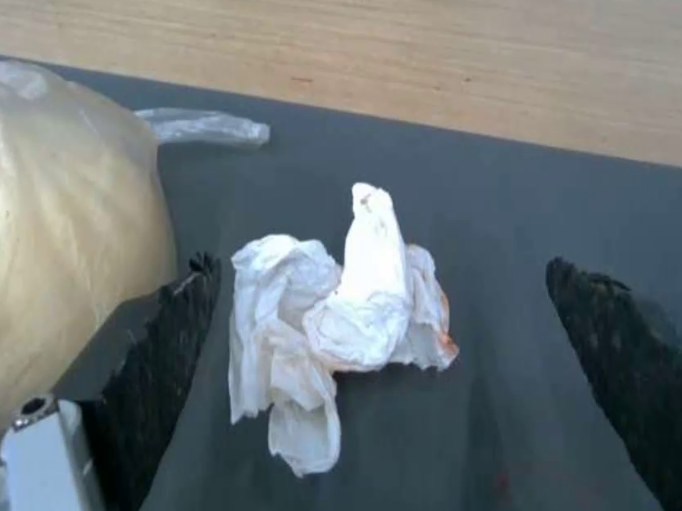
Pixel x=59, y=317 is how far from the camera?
The camera is separated from pixel x=59, y=317 by 92 millimetres.
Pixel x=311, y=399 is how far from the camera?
The camera is separated from pixel x=311, y=399 by 103 millimetres.
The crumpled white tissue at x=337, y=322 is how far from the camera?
The camera is separated from the crumpled white tissue at x=337, y=322 by 110 millimetres.
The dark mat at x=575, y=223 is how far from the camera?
The camera is separated from the dark mat at x=575, y=223 by 186 millimetres.
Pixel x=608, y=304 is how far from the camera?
The camera is separated from pixel x=608, y=304 by 94 millimetres.
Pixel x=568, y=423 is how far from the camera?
The camera is separated from pixel x=568, y=423 by 129 millimetres.
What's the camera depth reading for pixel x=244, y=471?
In this image, the depth of pixel x=244, y=471 is roughly 111 millimetres.
